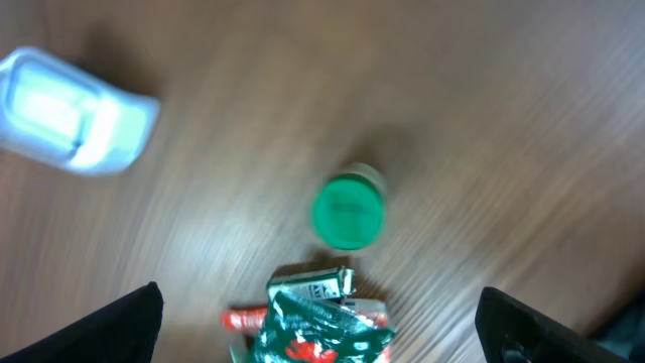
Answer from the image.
To center the gripper on the green-lidded jar, go left or right?

right

What is the forward (approach-axis) distance from the jaw tips to the green packet near x=314, y=332? [inches]

7.4

What lateral and vertical jog brings the TCP onto the line toward the green packet near x=314, y=332? [inches] Positive means left and down.

[0.3, 9.2]

Would the hand remain short of the green-lidded jar following a 5 in forward move along its axis? Yes or no?

Yes

